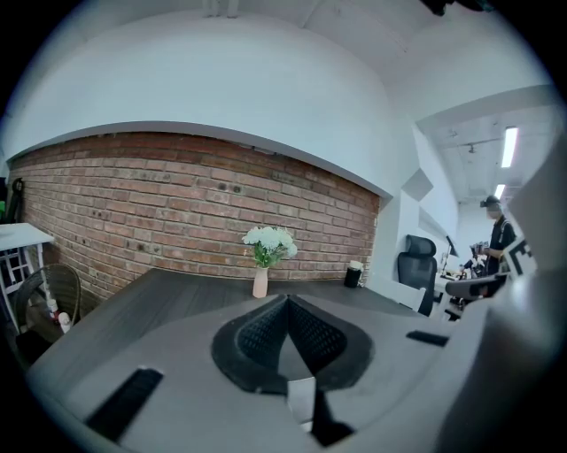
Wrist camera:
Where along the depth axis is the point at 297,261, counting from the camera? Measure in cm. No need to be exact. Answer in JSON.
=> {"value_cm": 74}
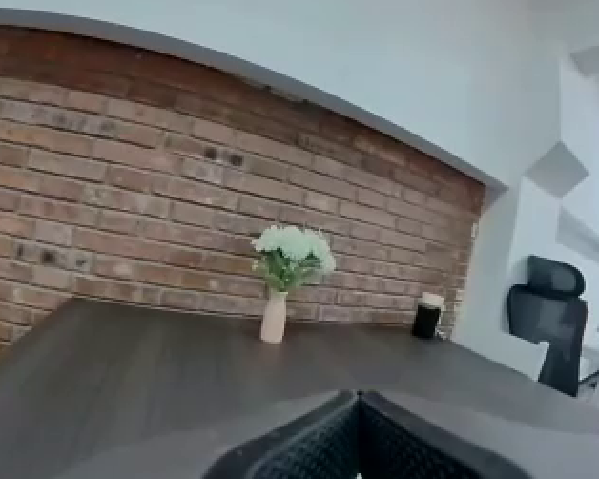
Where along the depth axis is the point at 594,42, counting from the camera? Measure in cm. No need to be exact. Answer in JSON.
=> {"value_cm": 71}
